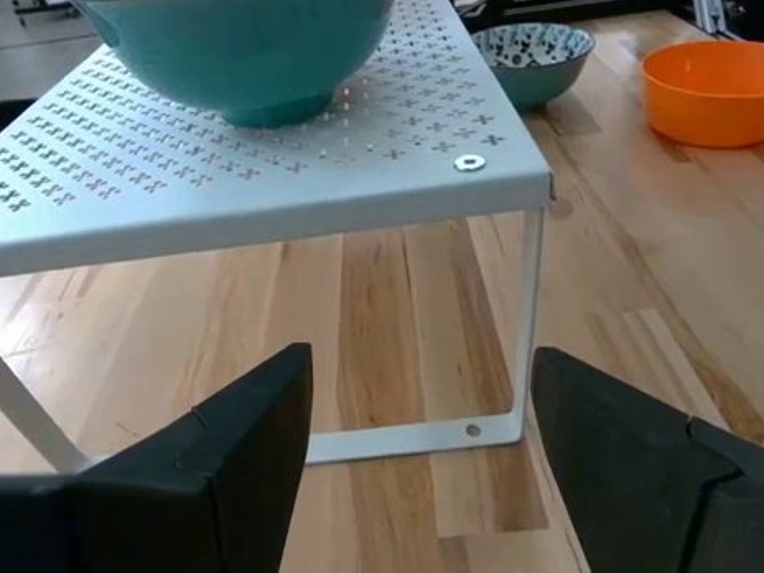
Prompt: Work out how far left or right the platform at (265, 145) is from the claw.
Response: My estimate is 0.053m left.

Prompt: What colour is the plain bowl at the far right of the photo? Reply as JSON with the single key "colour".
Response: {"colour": "orange"}

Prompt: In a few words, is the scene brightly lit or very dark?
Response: Brightly lit

Prompt: For alignment with the platform at (265, 145), how much vertical motion in the tool frame does the gripper need?
Response: It's 0.036m up.

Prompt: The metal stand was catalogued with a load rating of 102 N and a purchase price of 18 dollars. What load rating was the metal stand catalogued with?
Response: The metal stand was catalogued with a load rating of 102 N.

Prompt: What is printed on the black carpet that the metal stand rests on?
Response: The stand rests on a light wooden surface, not a black carpet.

